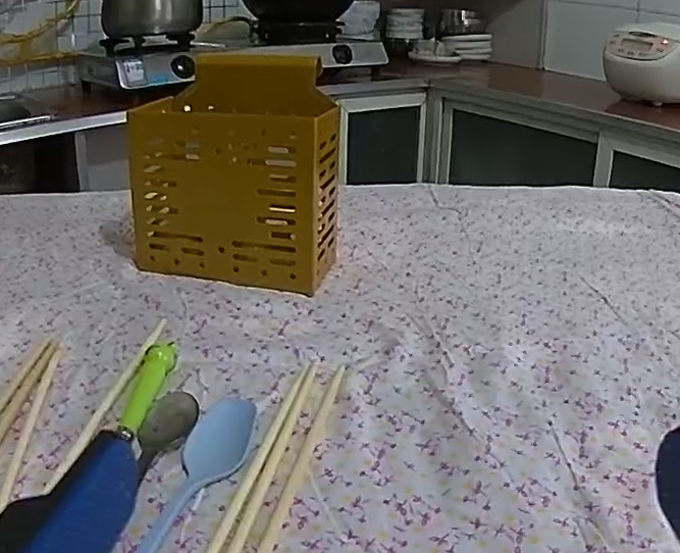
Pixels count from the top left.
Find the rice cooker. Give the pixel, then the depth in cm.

(658, 62), 126.3 centimeters

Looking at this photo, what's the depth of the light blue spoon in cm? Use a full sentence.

By my estimate, the light blue spoon is 27.5 centimeters from the camera.

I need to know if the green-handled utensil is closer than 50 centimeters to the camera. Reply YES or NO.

YES

